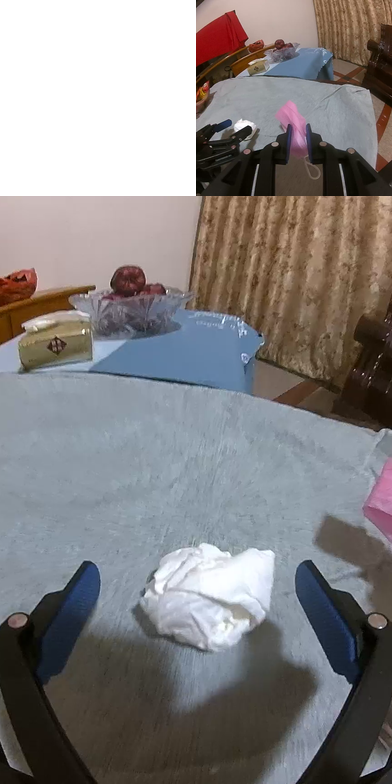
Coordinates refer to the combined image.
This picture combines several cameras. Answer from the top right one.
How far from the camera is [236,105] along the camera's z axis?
1.003 ft

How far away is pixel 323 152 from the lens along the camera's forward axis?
66mm

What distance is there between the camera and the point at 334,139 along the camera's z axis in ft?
0.48

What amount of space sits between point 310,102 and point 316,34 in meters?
2.35

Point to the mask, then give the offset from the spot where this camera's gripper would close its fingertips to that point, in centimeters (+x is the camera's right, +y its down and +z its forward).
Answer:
(292, 117), offset (-0.9, -1.6, 0.0)

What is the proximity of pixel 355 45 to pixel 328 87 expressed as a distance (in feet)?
6.02

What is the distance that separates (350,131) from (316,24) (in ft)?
8.20

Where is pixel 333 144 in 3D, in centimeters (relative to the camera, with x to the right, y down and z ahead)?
(6.9, 8.3, 13.8)

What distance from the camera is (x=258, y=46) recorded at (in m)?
1.10

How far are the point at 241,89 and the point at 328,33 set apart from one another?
2.16 meters

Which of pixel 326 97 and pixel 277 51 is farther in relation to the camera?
pixel 277 51

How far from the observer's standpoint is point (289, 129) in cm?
10.5

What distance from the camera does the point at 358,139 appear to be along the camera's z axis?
126mm

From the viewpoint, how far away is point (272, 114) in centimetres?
23.3

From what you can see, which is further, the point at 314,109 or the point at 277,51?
the point at 277,51

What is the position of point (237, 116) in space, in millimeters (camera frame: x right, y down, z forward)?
(-188, 58, 259)

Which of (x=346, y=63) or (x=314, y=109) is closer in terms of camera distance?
(x=314, y=109)

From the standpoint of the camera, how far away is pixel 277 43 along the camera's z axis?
21.61 inches
